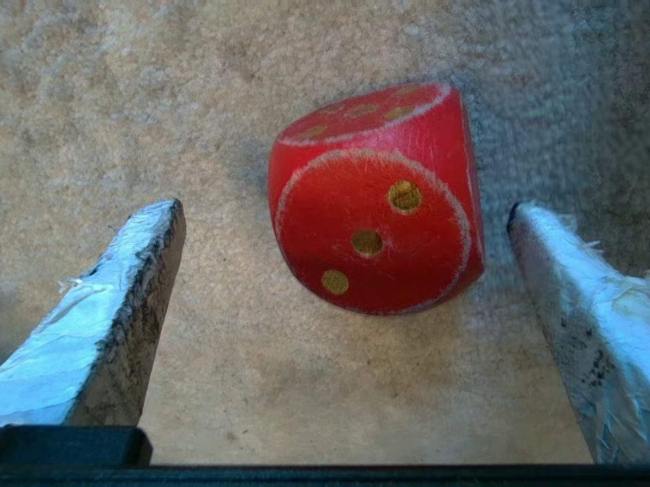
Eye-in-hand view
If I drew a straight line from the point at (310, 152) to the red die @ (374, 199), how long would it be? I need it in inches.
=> 0.7 in
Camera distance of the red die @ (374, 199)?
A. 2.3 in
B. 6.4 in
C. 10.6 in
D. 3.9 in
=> D
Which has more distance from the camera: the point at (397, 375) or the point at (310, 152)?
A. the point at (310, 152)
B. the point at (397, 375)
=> B
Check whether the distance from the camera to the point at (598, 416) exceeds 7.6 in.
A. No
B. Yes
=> A
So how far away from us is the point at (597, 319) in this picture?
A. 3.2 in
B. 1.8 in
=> A
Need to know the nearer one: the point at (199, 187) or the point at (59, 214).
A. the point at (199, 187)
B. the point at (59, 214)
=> A
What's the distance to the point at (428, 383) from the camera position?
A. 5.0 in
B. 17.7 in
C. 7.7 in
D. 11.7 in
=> C
